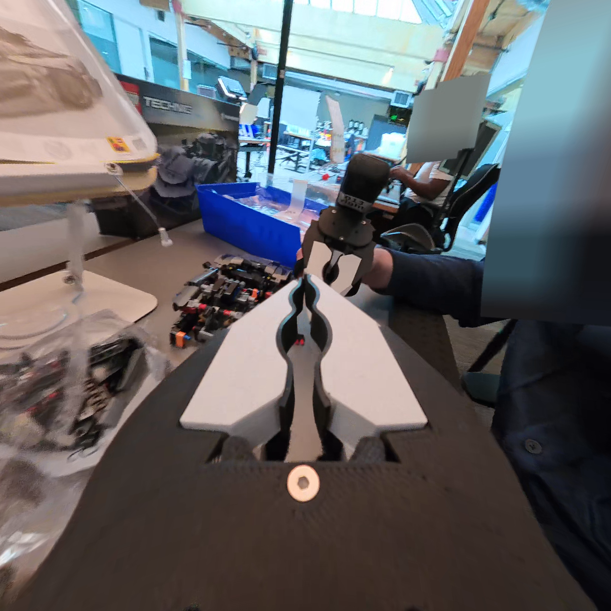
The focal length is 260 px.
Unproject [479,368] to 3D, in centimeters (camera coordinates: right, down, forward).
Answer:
(54.3, 19.5, 79.8)

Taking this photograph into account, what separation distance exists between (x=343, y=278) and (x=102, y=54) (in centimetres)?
769.2

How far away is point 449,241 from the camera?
2.09 metres

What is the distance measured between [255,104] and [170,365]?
3.73m

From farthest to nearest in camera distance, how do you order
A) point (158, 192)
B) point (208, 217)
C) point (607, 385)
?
point (208, 217)
point (158, 192)
point (607, 385)

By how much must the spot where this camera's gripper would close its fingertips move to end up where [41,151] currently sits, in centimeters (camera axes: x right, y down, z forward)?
(-23.0, -11.8, 7.2)

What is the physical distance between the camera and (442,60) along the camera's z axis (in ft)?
15.00

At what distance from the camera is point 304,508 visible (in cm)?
4.6

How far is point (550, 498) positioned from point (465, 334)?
1761 mm

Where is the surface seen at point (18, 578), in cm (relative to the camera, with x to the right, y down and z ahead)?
(-16.5, 15.6, 14.7)

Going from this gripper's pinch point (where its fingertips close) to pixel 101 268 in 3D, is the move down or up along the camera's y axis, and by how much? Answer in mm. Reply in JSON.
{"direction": "up", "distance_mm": 45}

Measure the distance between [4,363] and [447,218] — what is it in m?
2.38

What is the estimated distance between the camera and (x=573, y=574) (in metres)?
0.22

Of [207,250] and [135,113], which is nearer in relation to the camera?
[135,113]

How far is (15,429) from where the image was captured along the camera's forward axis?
0.646 feet

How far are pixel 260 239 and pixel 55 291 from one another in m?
0.33

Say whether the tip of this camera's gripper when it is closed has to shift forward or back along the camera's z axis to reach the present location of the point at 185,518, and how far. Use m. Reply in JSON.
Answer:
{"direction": "back", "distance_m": 0.107}

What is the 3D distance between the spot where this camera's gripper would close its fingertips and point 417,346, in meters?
0.29

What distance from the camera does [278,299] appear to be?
0.365ft

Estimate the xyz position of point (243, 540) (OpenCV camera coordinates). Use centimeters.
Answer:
(-1.0, 3.9, 4.2)

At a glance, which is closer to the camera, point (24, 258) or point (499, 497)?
point (499, 497)

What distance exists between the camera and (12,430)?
19.6 centimetres

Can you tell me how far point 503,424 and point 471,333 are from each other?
68.84 inches

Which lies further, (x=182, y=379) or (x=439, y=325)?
(x=439, y=325)

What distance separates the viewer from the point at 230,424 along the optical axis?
6.3cm

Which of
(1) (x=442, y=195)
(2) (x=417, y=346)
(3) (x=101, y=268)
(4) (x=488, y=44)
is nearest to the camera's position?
(2) (x=417, y=346)

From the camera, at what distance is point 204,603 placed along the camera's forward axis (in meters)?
0.04
